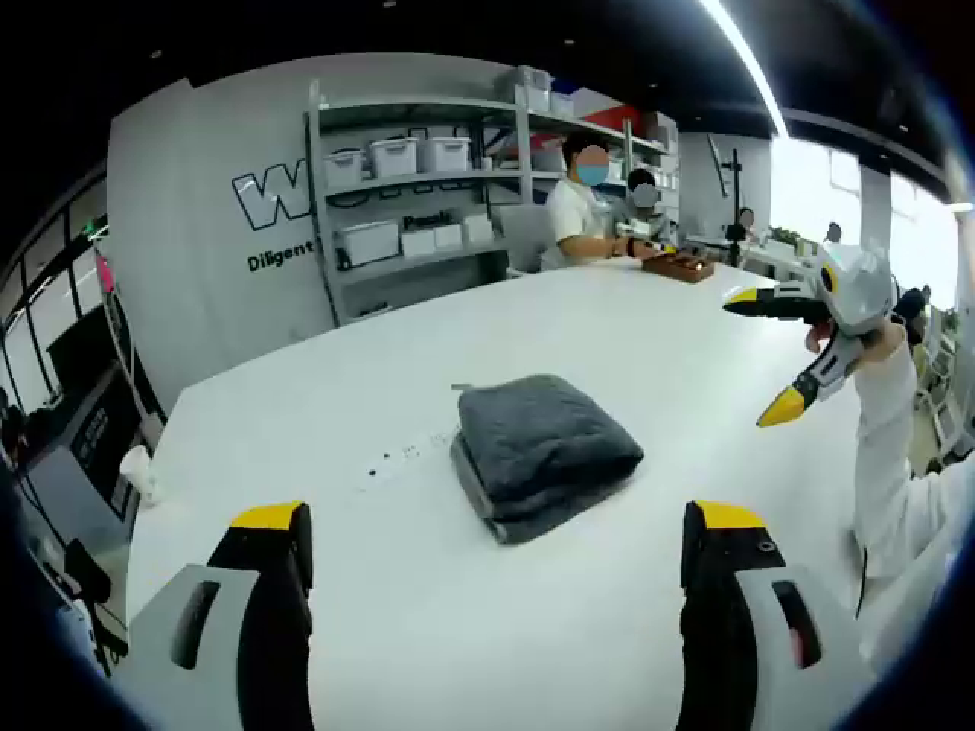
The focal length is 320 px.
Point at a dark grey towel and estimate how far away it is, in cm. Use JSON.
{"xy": [541, 445], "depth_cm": 31.3}
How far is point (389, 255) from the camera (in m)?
2.101
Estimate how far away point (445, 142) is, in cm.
172.8
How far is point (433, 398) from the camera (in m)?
0.523
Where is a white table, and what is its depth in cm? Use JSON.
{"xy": [351, 396], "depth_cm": 53.9}
